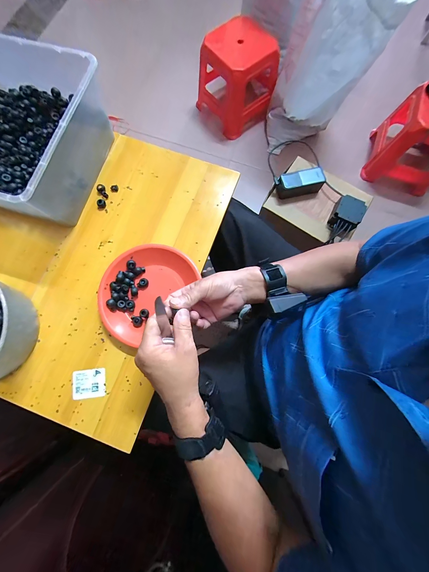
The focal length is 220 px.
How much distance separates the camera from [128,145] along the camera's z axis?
0.517 metres

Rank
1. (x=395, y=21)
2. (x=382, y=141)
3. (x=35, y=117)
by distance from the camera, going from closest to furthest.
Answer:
(x=35, y=117)
(x=395, y=21)
(x=382, y=141)

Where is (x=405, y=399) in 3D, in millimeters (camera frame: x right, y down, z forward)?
(144, 86, 169)

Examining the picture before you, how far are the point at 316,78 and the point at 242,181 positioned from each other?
408 millimetres

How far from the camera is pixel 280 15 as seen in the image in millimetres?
802

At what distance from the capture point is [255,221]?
0.528 m

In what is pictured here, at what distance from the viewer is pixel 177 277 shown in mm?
457

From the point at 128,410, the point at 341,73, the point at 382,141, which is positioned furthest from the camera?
the point at 382,141

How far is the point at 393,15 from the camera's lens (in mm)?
569

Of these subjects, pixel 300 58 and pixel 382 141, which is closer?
pixel 300 58

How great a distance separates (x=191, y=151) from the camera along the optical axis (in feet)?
3.588

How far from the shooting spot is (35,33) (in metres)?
1.153

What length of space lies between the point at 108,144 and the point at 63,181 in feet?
0.466

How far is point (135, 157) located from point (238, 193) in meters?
0.605

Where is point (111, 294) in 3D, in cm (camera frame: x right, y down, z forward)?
(-19.7, 1.7, 42.9)

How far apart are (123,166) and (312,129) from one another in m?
0.932

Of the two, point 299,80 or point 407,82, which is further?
point 407,82

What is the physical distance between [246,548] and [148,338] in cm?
26.3

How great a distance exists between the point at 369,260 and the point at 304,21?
876 mm

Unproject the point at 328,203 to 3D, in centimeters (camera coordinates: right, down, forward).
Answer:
(34.8, -25.1, 68.3)

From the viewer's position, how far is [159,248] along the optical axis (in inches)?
17.41

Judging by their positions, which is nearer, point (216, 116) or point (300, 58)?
point (300, 58)

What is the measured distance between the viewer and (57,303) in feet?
1.467
